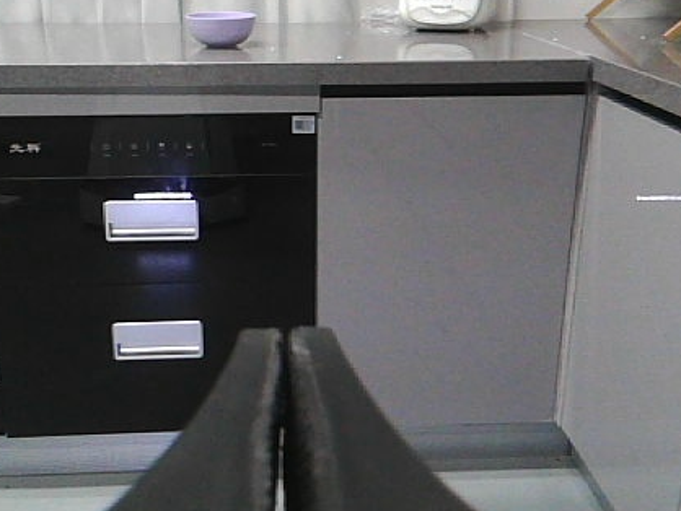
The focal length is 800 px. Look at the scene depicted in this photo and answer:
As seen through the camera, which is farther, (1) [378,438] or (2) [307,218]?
(2) [307,218]

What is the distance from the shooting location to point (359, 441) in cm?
8.8

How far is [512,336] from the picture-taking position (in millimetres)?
1581

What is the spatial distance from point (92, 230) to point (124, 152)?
0.516 ft

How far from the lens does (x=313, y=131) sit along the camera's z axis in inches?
54.48

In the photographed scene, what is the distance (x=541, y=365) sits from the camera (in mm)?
1614

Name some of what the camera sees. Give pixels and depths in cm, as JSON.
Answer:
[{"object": "bowl", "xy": [220, 26], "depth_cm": 141.9}]

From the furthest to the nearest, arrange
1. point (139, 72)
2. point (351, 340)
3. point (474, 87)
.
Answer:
point (351, 340) → point (474, 87) → point (139, 72)

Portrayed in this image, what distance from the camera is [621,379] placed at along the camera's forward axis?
52.57 inches

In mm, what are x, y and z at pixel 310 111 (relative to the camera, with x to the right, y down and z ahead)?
(-51, -247, 1370)

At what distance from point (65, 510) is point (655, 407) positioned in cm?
104.6

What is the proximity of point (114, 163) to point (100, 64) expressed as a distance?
0.18 meters

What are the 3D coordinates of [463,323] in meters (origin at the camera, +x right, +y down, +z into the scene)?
(0.230, 0.126, 1.559)

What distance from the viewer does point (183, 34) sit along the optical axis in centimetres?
162.9

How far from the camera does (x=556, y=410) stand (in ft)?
5.39

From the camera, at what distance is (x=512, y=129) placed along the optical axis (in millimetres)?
1413

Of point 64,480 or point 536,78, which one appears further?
point 64,480

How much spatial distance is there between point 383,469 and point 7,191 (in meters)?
1.41
